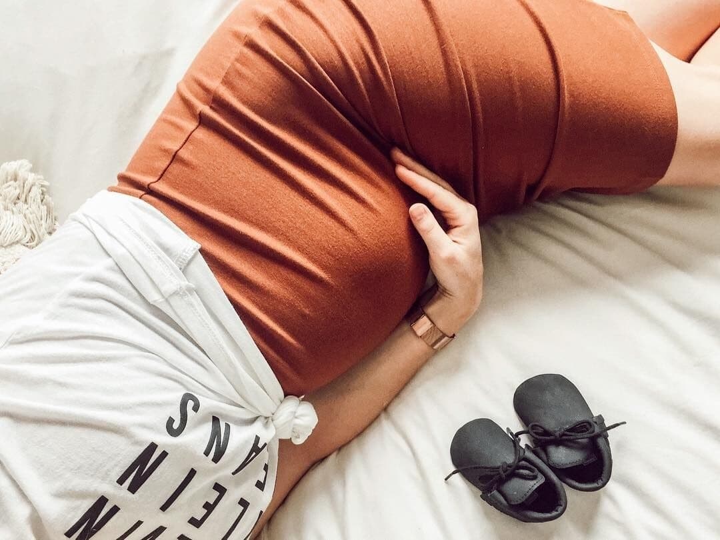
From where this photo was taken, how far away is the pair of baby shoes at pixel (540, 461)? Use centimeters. approximately 69.4 centimeters
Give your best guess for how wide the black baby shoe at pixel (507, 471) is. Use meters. approximately 0.057 meters
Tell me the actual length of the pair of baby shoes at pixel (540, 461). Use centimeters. approximately 15.9 centimeters
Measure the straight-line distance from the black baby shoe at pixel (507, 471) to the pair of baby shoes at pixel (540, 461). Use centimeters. approximately 3.1 centimeters
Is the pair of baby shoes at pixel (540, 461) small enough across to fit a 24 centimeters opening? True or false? true
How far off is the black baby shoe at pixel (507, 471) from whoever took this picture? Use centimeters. approximately 68.7 centimeters
